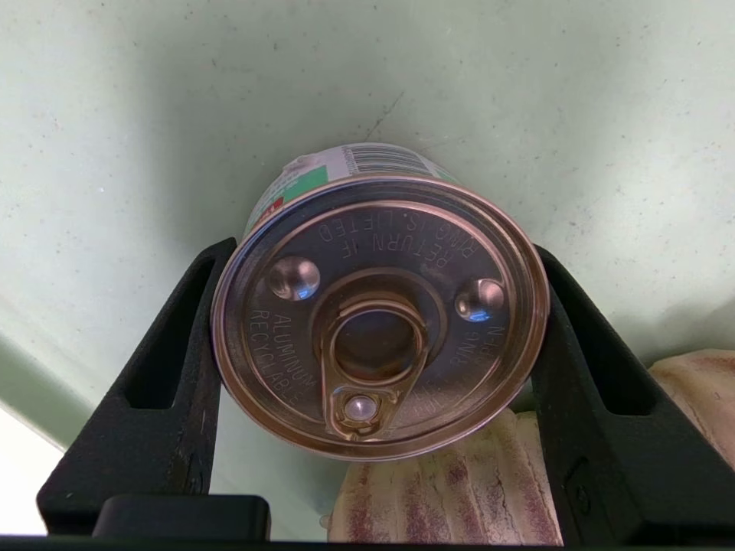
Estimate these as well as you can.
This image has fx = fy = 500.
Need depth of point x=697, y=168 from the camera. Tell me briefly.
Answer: 12.9 cm.
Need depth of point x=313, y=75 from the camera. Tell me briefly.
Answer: 10.8 cm.
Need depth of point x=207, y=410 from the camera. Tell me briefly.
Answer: 9.0 cm.
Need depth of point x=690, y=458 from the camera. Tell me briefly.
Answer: 7.4 cm.
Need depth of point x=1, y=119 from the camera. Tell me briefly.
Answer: 10.3 cm.
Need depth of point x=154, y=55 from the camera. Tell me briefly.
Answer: 10.2 cm.
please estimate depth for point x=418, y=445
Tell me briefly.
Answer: 11.2 cm or so.
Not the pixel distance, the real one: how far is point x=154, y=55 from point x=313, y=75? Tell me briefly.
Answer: Around 3.4 cm, point to point.
